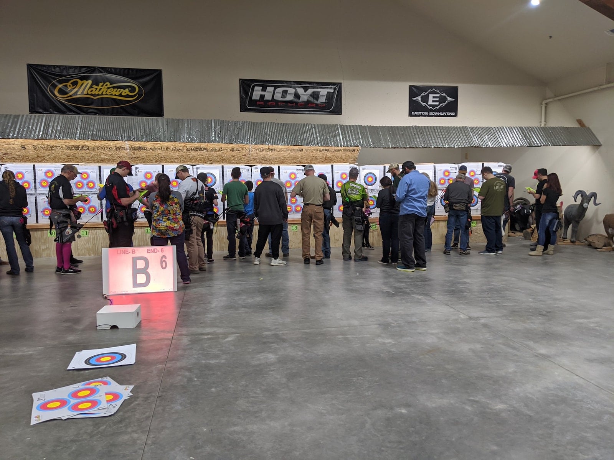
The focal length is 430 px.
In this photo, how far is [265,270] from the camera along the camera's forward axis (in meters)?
6.73

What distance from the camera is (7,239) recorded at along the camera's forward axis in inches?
251

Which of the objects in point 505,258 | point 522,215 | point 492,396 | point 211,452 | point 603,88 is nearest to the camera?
point 211,452

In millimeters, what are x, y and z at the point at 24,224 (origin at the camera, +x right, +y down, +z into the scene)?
(-4201, -83, 6473)

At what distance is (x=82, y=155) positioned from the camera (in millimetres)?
8617

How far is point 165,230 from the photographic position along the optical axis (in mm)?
5441

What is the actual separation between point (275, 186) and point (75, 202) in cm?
292

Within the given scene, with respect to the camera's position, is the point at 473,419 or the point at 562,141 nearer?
the point at 473,419

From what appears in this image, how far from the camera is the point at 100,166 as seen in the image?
28.3ft

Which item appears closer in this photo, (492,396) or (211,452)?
(211,452)

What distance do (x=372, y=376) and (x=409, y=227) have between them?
151 inches

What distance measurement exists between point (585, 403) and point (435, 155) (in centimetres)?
1227

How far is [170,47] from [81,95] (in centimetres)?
231

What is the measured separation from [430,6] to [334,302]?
369 inches

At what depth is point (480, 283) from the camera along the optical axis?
18.6 ft

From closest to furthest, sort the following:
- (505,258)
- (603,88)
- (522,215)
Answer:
(505,258), (603,88), (522,215)

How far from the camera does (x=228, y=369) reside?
2.94m

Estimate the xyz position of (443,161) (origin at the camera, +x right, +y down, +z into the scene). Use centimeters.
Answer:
(441, -222, 1410)

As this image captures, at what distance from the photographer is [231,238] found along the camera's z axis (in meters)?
7.96

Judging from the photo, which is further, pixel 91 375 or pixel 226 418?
pixel 91 375

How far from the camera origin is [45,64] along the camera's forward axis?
382 inches

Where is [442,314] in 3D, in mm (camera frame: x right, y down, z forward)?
(1312, 825, 4219)

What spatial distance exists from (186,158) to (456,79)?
763 centimetres
